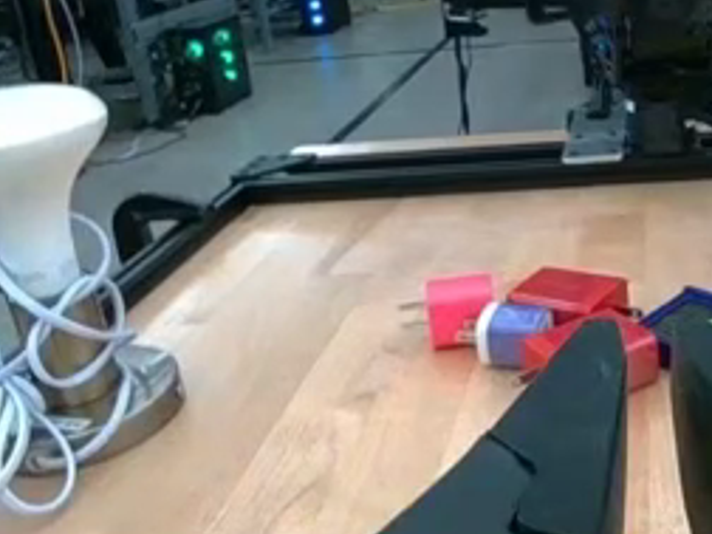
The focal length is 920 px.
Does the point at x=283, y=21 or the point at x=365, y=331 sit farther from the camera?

the point at x=283, y=21

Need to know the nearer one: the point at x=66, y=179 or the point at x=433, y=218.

the point at x=66, y=179

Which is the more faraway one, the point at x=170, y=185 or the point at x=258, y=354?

the point at x=170, y=185

